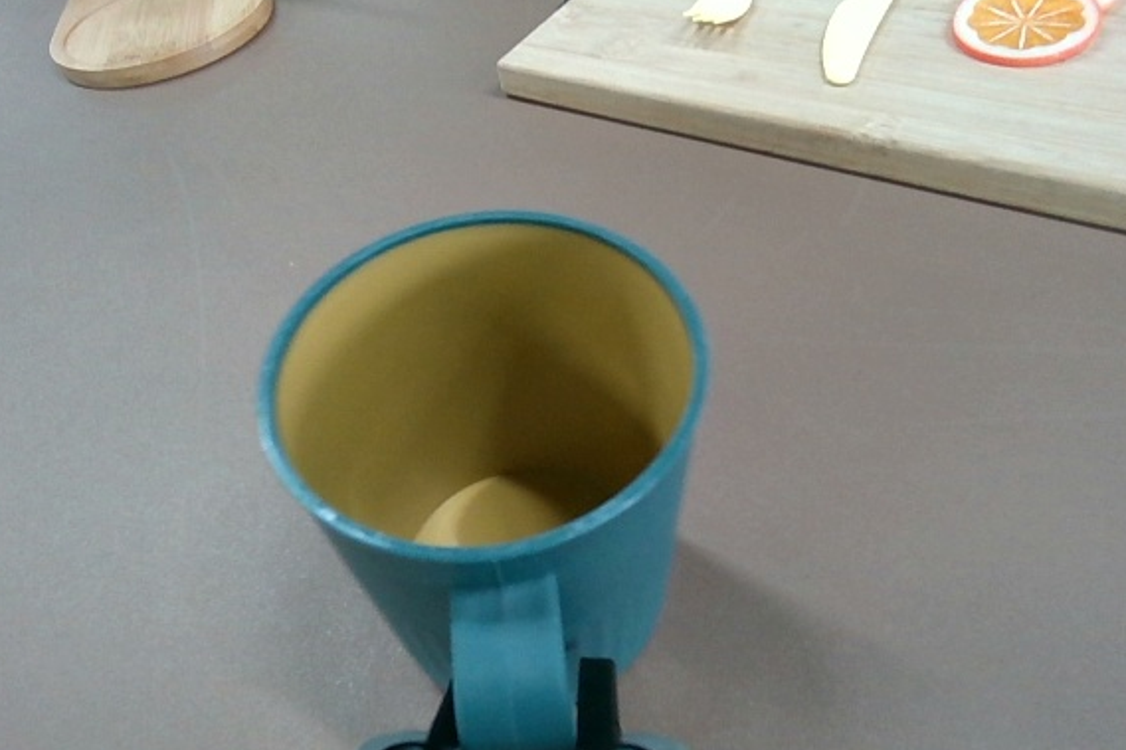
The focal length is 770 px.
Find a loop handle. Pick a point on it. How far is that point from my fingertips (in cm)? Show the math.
Where the fingertips would meet: pixel (534, 734), depth ≈ 16.4 cm
Loop handle: pixel (503, 685), depth ≈ 11.7 cm
Ahead = object depth - fingertip depth = 11.7 - 16.4 = -4.7 cm
Right of the fingertips ≈ -0.2 cm
Down from the fingertips ≈ -2.5 cm
Total distance = √(ahead² + right² + down²) = √((-4.7)² + (-0.2)² + (-2.5)²) = 5.3 cm
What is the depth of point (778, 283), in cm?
28.4
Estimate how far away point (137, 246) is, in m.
0.349
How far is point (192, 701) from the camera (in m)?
0.213
